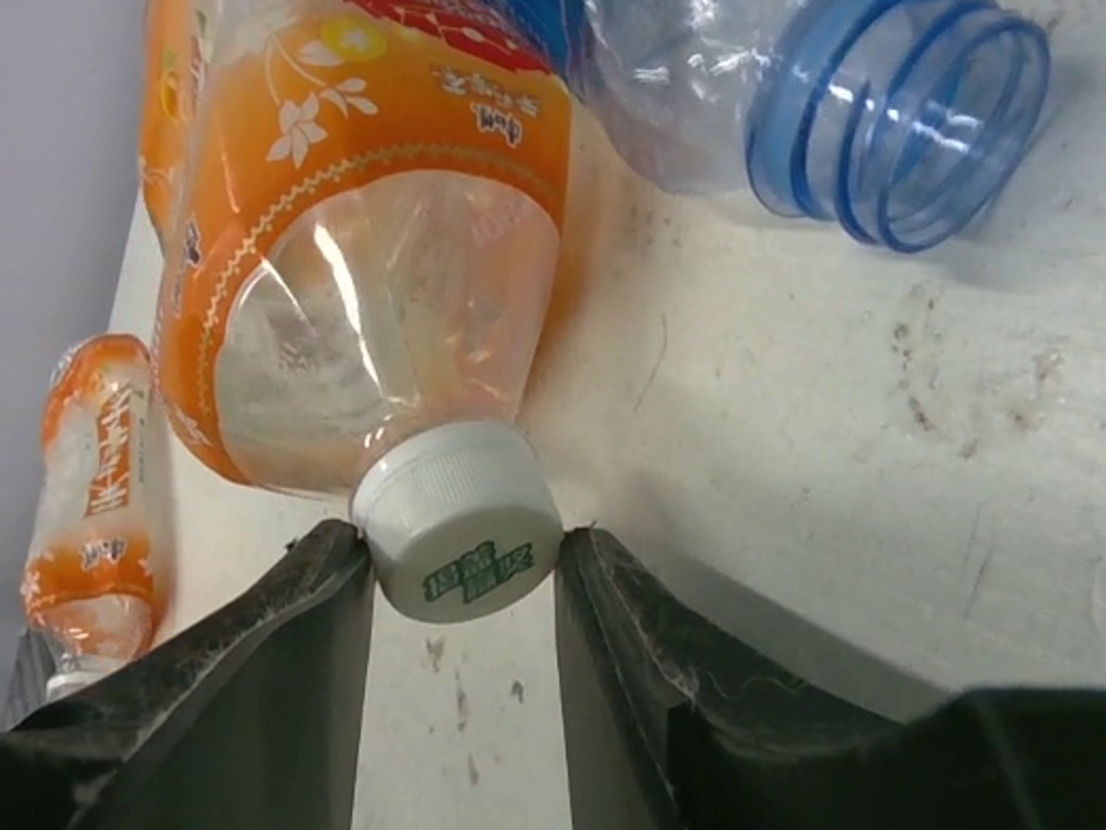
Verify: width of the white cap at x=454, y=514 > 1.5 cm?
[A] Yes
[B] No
A
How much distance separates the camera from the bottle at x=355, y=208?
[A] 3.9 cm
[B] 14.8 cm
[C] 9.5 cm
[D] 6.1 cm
B
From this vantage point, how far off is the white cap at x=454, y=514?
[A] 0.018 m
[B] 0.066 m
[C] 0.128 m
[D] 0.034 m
C
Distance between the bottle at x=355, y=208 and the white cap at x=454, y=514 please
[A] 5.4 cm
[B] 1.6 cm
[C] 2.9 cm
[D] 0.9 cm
A
